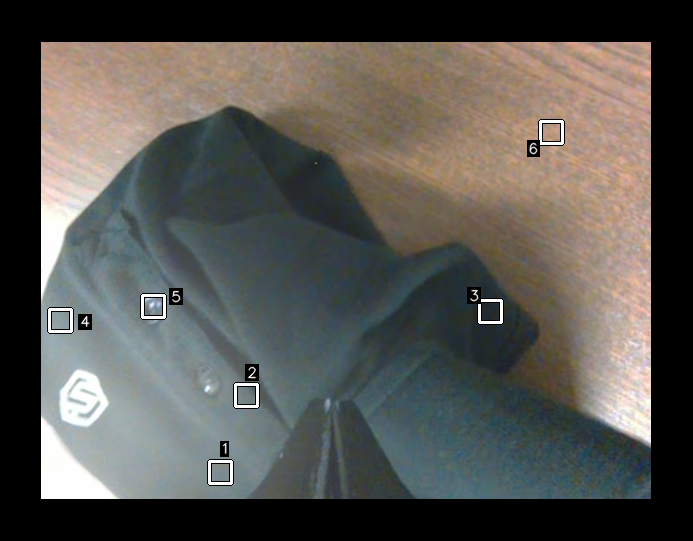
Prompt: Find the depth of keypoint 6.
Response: roughly 17.3 centimeters

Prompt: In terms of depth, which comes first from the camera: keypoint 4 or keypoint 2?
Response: keypoint 2

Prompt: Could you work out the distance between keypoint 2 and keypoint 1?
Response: roughly 3.9 centimeters

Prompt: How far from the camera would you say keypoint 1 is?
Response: roughly 16.7 centimeters

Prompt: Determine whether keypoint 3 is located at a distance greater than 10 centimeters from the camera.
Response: yep

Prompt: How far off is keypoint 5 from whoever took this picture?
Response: roughly 16.9 centimeters

